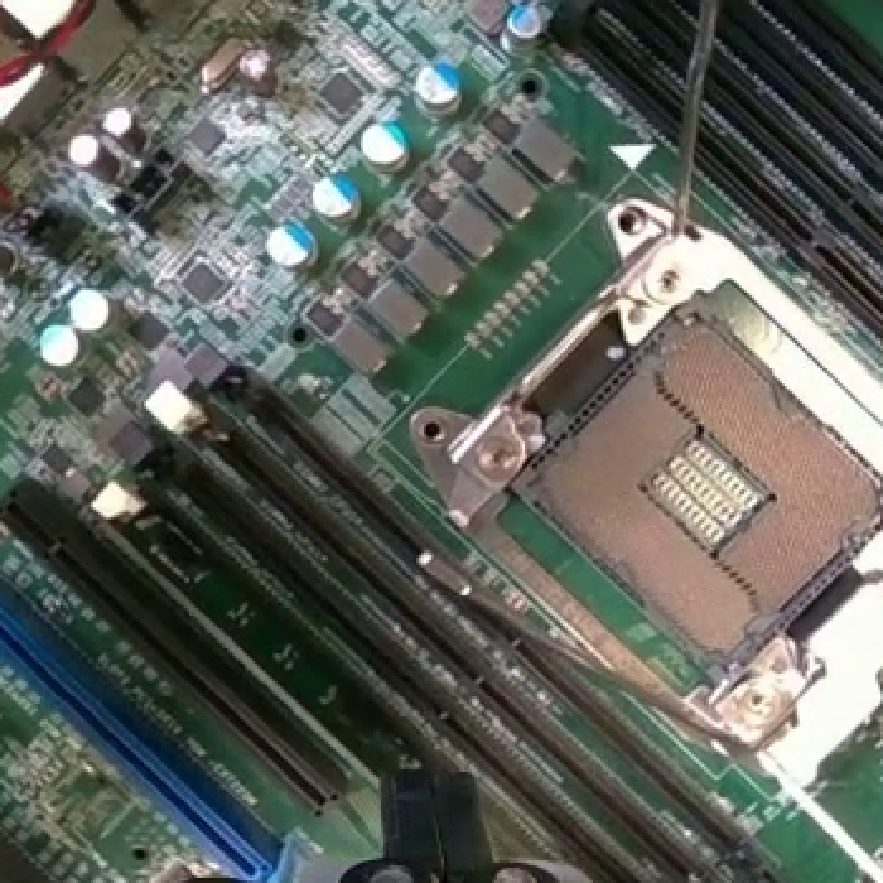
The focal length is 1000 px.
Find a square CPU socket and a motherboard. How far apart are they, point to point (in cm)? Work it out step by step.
Square CPU socket: at (690, 475), depth ≈ 19.6 cm
Motherboard: at (309, 450), depth ≈ 19.6 cm
Gap across the image ≈ 7.6 cm
Depth gap = 19.6 - 19.6 = 0.0 cm
Straight-line distance = √(gap across the image² + depth gap²) = √(7.6² + 0.0²) = 7.6 cm
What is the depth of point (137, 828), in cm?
20.9
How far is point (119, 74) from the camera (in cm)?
20.0
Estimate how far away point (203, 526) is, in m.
0.201
